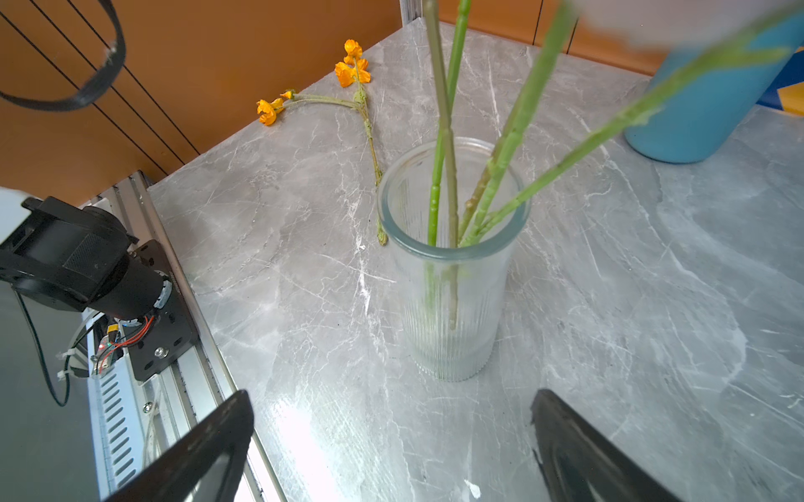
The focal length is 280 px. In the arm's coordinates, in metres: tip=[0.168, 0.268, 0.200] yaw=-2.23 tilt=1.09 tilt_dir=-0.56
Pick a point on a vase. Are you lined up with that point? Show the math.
Vase: pixel (457, 343)
Where the gripper would land if lowered straight down: (427, 434)
Gap right in the image ≈ 0.030 m
Gap up in the image ≈ 0.043 m
Image right, in the arm's axes = (cos(yaw), sin(yaw)) = (cos(-2.23), sin(-2.23)) = (-0.612, -0.790)
Image up, in the arm's axes = (-sin(yaw), cos(yaw)) = (0.790, -0.612)
Move = gap right · image right + gap up · image up = 0.030 · (-0.612, -0.790) + 0.043 · (0.790, -0.612) = (0.016, -0.050) m
Goal = tip + move = (0.168, 0.268) + (0.016, -0.050) = (0.184, 0.218) m
Distance to move = √(0.016² + (-0.050)²) = 0.052 m
Lined up (within 0.02 m)? 0.052 ≥ 0.02, so no
